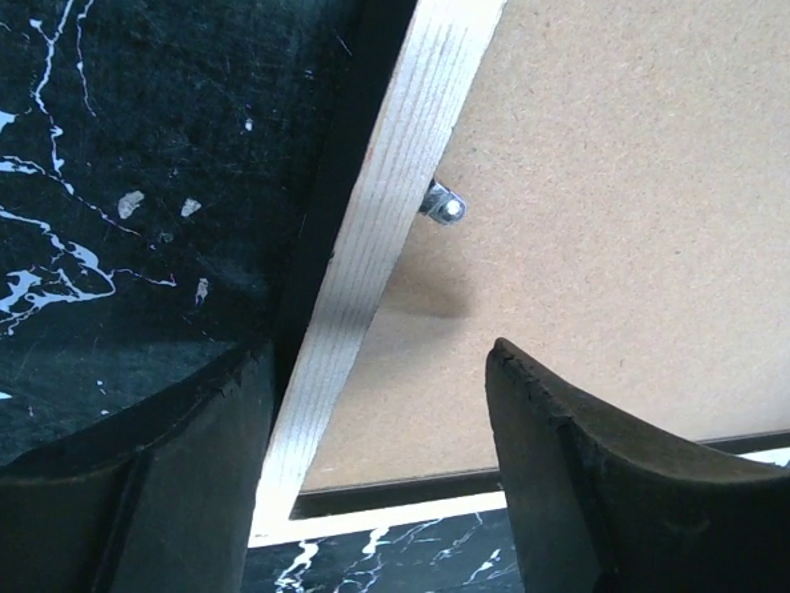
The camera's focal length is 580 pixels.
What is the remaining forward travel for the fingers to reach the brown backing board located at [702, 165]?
3.5 cm

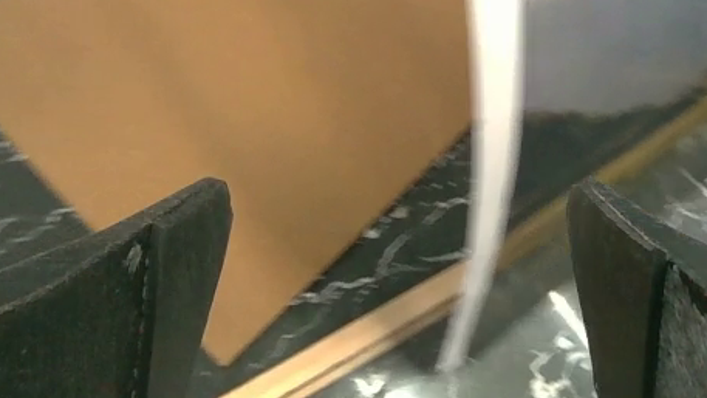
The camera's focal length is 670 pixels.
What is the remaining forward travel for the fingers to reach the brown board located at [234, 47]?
25.6 cm

